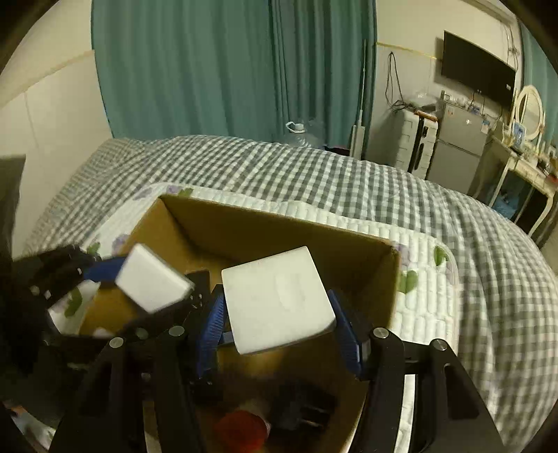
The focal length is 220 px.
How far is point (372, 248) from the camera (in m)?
0.145
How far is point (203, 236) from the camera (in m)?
0.230
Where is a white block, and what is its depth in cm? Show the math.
Location: (278, 302)
Endpoints: (228, 315), (323, 287)
Size in the image = sqrt((323 - 228)**2 + (315 - 287)**2) = 99 px
Physical size ~ 4.9 cm
Distance from the camera = focal length * physical size / size in the image = 220 * 4.9 / 99 = 10.9 cm
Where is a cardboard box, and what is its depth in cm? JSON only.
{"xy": [194, 235], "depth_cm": 23.6}
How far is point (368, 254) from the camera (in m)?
0.152
